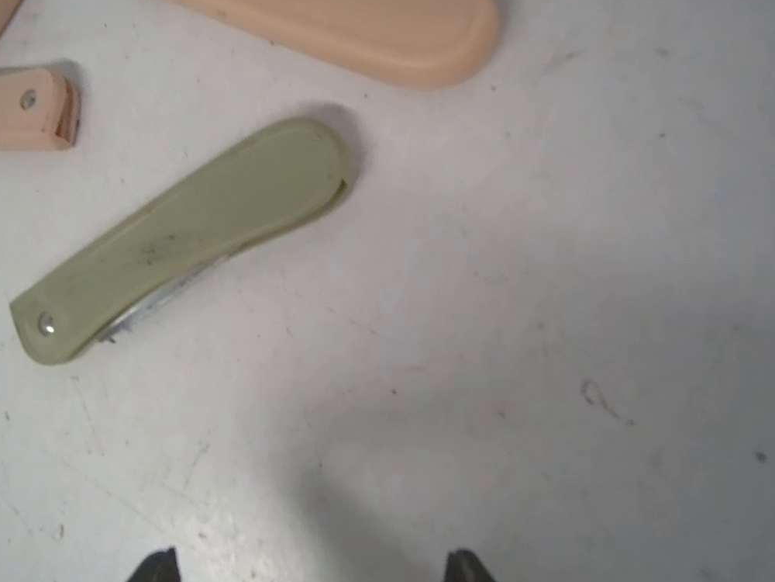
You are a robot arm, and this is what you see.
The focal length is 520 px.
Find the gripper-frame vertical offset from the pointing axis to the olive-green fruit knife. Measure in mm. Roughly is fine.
Looks like 38 millimeters up.
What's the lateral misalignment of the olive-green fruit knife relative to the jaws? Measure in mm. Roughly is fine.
My estimate is 33 millimeters to the left.
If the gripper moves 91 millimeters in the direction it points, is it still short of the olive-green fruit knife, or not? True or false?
false
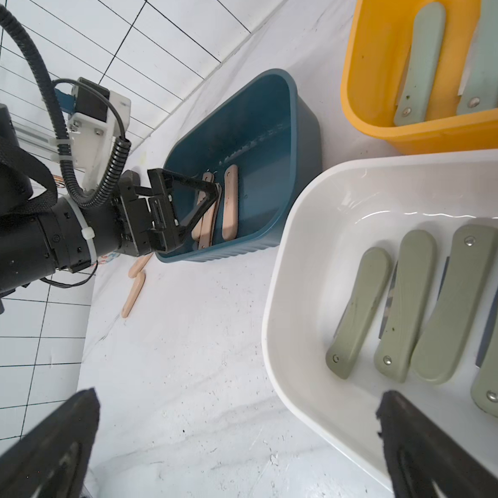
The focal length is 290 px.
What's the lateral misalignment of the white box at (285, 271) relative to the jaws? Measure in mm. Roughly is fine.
My estimate is 37 millimeters to the right.
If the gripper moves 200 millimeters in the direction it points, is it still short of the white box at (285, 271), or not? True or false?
false
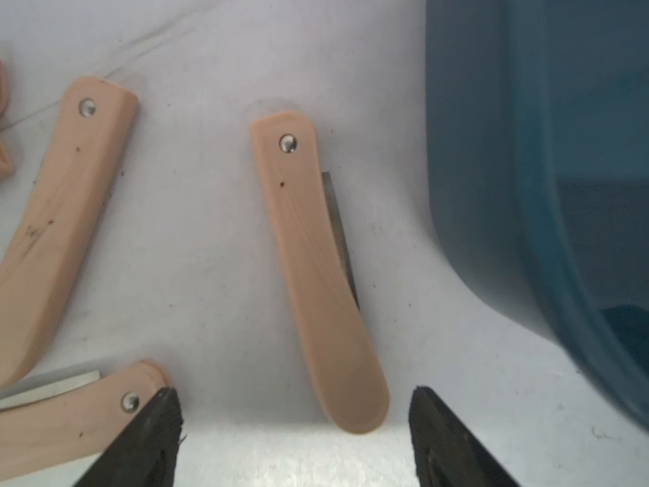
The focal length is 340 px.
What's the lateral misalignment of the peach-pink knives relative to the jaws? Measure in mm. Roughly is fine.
My estimate is 72 millimeters to the left.
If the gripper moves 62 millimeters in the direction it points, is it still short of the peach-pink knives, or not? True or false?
false
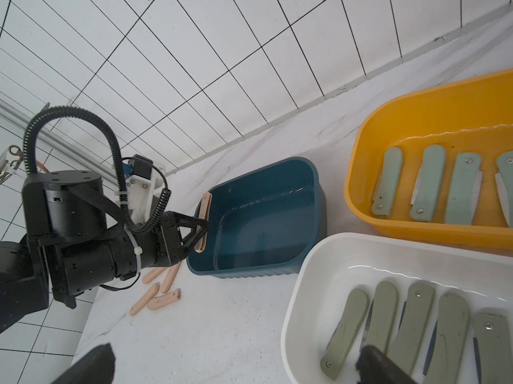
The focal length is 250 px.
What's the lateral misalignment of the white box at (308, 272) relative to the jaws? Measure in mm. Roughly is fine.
My estimate is 85 millimeters to the right.
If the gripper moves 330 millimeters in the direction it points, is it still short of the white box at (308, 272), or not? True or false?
false
